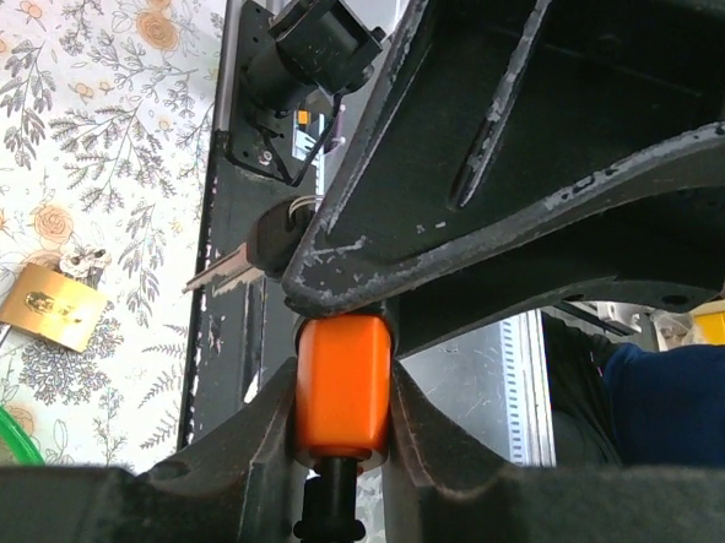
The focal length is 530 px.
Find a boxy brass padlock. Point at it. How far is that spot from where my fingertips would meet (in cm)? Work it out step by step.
Where the fingertips would meet: pixel (343, 366), depth ≈ 14.9 cm
Boxy brass padlock: pixel (54, 307), depth ≈ 35.8 cm
Ahead = object depth - fingertip depth = 35.8 - 14.9 = 20.9 cm
Right of the fingertips ≈ -20.0 cm
Down from the fingertips ≈ -1.4 cm
Total distance = √(ahead² + right² + down²) = √(20.9² + (-20.0)² + (-1.4)²) = 29.0 cm
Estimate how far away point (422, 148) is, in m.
0.11
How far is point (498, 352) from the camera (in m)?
0.75
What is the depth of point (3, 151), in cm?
37.4
